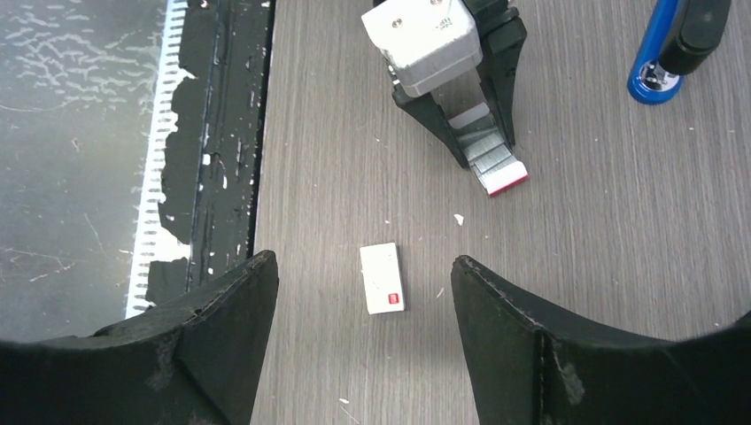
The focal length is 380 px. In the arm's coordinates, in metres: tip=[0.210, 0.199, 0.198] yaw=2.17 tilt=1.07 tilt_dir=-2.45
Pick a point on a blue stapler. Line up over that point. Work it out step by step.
Blue stapler: pixel (684, 31)
Spot straight below the gripper: (400, 277)
Gap right in the picture ≈ 0.202 m
Gap up in the picture ≈ 0.163 m
Picture right, in the arm's axes = (cos(yaw), sin(yaw)) = (cos(2.17), sin(2.17)) = (-0.564, 0.826)
Picture up, in the arm's axes = (-sin(yaw), cos(yaw)) = (-0.826, -0.564)
Move = gap right × picture right + gap up × picture up = 0.202 × (-0.564, 0.826) + 0.163 × (-0.826, -0.564) = (-0.249, 0.075) m
Goal = tip + move = (0.210, 0.199) + (-0.249, 0.075) = (-0.039, 0.274) m
Length of the move = √((-0.249)² + 0.075²) = 0.260 m
Lined up before moving (within 0.02 m)? 0.260 ≥ 0.02, so no
